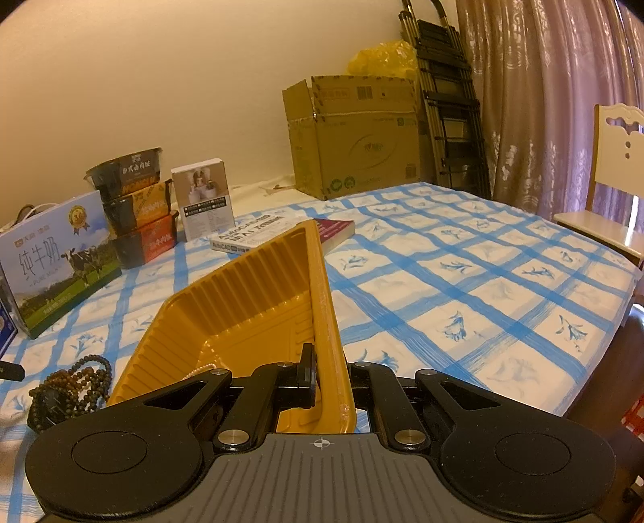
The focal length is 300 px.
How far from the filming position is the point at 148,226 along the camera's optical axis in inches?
24.25

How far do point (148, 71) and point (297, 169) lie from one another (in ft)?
2.730

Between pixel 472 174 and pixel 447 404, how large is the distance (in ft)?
6.288

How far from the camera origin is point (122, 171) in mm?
527

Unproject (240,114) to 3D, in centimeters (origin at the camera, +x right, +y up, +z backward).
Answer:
(-35.7, 72.7, -115.8)

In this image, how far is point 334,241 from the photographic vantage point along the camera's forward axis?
0.565 metres

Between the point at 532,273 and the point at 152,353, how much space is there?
53.2 cm

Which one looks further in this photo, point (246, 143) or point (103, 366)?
point (246, 143)

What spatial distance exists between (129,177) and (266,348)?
55.3 cm

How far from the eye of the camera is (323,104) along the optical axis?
2.610 feet

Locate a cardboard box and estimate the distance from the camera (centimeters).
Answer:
(354, 132), 87.0 centimeters

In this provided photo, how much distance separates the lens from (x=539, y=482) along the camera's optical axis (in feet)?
0.114

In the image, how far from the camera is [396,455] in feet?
0.168

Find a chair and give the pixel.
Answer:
[616, 181]

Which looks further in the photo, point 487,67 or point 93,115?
point 487,67

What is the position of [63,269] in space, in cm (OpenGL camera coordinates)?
(-50.4, 1.8, -42.9)

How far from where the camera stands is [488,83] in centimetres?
129.5

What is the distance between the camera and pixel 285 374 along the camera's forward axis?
9.4cm

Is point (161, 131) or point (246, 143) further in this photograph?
point (246, 143)
